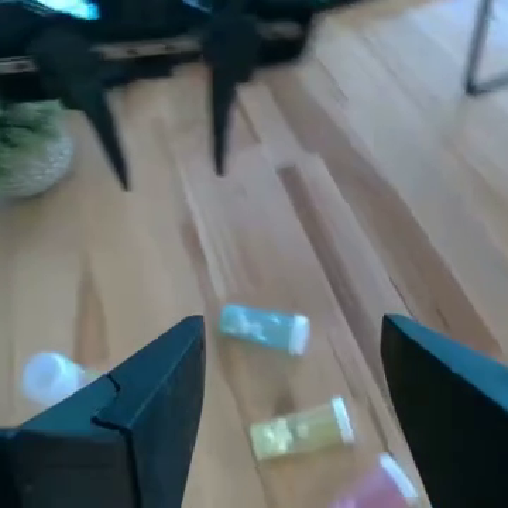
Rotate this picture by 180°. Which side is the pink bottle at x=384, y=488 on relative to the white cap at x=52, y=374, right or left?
left
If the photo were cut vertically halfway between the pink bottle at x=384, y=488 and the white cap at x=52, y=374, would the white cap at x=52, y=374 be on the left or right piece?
left
